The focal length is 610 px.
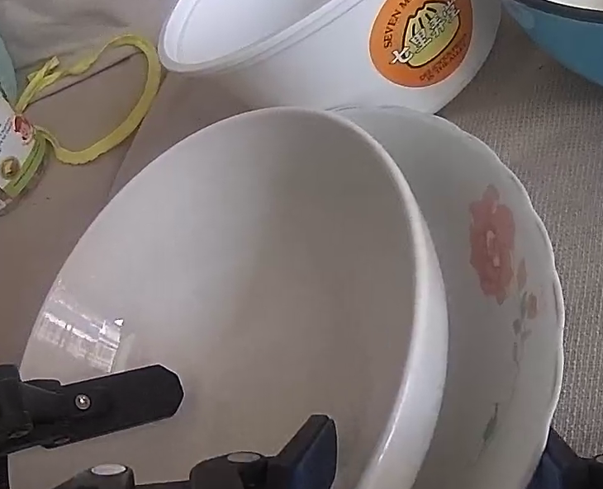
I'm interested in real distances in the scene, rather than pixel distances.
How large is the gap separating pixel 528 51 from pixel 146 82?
0.33 meters

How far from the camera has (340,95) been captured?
219mm

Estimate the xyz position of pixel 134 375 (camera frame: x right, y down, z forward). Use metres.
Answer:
(-0.051, 0.038, 0.176)

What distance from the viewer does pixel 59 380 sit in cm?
18.1

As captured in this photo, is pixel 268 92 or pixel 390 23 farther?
pixel 268 92

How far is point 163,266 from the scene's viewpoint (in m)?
0.19

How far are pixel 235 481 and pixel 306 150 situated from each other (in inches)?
3.86

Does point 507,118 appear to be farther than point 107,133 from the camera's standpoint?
No

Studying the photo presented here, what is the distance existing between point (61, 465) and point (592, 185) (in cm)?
19.0

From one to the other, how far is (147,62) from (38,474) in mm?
404

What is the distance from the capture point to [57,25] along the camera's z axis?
1.862ft

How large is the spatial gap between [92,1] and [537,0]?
503 millimetres

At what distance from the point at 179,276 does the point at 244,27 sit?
138 mm

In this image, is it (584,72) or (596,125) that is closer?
(584,72)

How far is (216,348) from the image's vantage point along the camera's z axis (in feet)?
0.61

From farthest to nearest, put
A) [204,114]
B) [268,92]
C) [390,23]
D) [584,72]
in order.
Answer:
[204,114] → [268,92] → [390,23] → [584,72]

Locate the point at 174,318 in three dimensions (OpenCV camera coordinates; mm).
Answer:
(-40, 23, 192)

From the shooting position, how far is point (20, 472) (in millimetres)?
168

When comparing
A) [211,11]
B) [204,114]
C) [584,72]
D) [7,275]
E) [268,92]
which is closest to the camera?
[584,72]

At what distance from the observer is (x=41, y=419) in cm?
17.0

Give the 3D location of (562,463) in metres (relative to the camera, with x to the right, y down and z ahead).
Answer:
(0.041, 0.035, 0.088)

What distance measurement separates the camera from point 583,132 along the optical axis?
0.20 metres

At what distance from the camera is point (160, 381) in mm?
180
